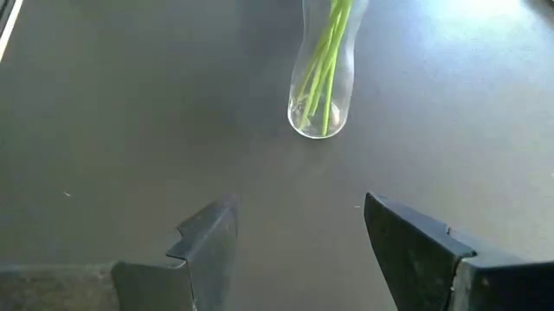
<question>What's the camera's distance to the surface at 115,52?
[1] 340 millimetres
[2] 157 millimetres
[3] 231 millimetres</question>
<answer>1</answer>
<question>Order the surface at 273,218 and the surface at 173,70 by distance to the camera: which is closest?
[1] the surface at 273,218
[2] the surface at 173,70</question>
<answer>1</answer>
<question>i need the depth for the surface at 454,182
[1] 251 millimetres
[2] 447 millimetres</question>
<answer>1</answer>
